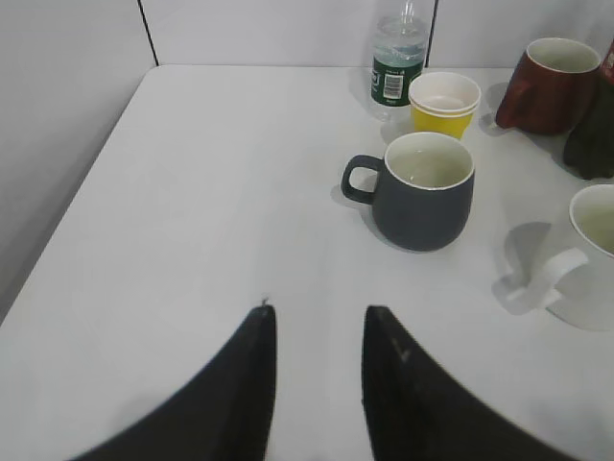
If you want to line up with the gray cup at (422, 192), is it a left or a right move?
Right!
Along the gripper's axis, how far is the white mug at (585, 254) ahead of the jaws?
Around 21.7 centimeters forward.
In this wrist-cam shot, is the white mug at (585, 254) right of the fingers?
Yes.
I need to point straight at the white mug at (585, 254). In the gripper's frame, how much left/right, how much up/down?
It's 20.0 centimeters right and 7.6 centimeters down in the gripper's frame.
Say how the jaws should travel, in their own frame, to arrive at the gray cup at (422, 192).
Using the gripper's own axes, the move from the fingertips to the gray cup at (422, 192) is 8.9 centimeters right, 4.5 centimeters down and 26.5 centimeters forward.
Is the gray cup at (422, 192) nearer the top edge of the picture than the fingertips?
Yes.
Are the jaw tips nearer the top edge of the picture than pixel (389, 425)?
Yes.
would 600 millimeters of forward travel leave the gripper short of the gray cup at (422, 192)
No.
